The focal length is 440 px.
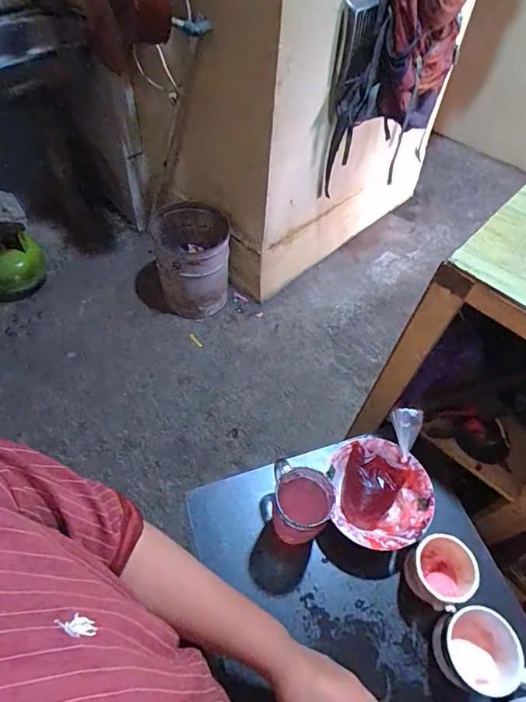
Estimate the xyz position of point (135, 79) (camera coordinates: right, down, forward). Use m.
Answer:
(-0.476, -1.015, 1.648)

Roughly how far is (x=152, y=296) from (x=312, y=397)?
817 millimetres

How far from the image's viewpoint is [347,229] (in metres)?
2.127

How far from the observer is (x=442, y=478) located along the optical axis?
2.570 ft

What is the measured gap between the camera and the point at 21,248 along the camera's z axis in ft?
6.002

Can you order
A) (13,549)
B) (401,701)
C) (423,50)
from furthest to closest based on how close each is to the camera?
(423,50)
(401,701)
(13,549)

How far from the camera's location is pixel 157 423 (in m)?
1.587

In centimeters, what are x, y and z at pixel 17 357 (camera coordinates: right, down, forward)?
(-100.0, 2.7, 179.4)

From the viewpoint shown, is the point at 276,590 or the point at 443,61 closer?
the point at 276,590

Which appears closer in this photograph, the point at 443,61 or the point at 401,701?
the point at 401,701

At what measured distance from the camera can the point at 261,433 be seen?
1588 millimetres

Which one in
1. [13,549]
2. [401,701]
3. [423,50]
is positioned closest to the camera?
[13,549]

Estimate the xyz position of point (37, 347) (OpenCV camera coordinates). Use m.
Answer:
(-0.940, -0.015, 1.837)

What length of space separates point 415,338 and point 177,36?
121.2 cm

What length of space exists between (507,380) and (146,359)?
1.354 m

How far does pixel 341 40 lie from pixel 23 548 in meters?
1.564

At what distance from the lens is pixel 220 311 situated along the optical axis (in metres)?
1.887

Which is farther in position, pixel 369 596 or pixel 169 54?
pixel 169 54

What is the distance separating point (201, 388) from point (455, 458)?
108.2 cm

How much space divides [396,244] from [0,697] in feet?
7.643

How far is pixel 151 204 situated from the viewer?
2.052 metres

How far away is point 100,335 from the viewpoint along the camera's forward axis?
186.2 cm

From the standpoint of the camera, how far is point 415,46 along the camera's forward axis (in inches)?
53.45
